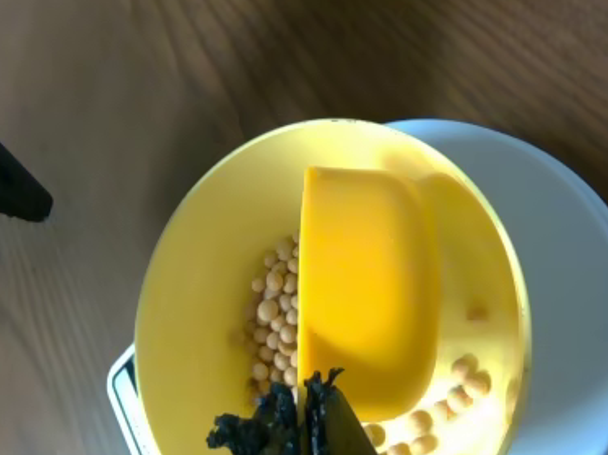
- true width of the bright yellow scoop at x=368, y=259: 32 mm
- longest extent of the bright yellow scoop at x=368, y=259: 56 mm
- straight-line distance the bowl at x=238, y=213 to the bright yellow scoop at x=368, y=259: 72 mm
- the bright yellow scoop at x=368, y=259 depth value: 116 mm
